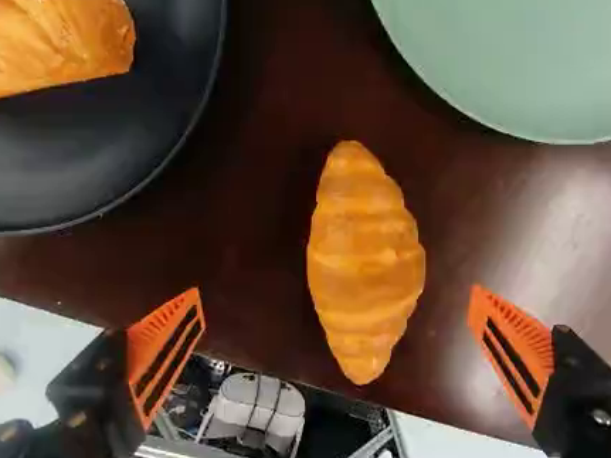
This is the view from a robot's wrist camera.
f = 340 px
From where this photo was taken, how far away is the croissant at (365, 263)?
Answer:
That's 17.3 cm.
Camera distance of the spot at pixel (204, 77)?
Answer:
18.5 cm from the camera.
How far from the camera would you say the spot at pixel (289, 158) is?
Answer:
Around 20.9 cm.
